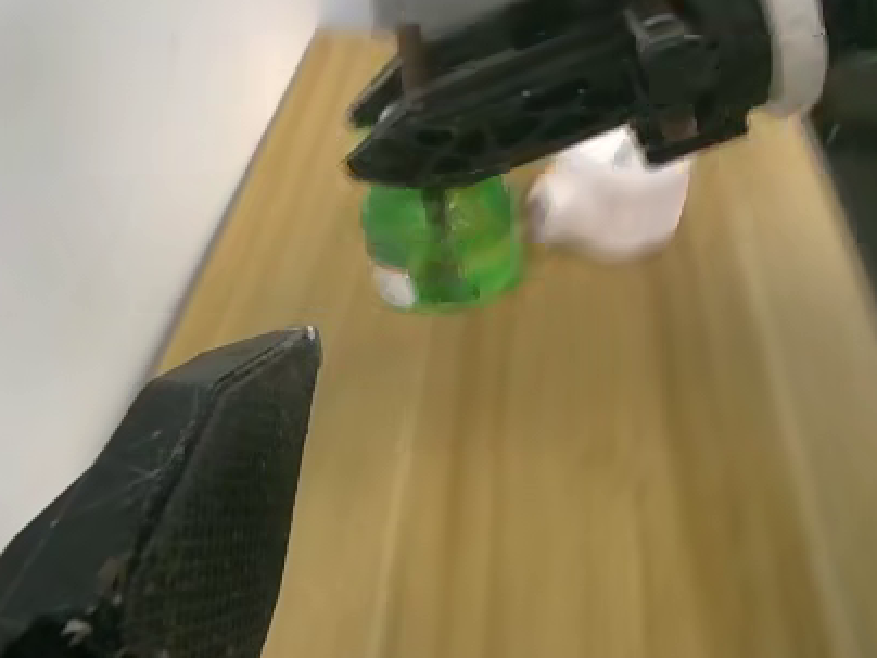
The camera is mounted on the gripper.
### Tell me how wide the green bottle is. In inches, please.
Approximately 1.8 inches.

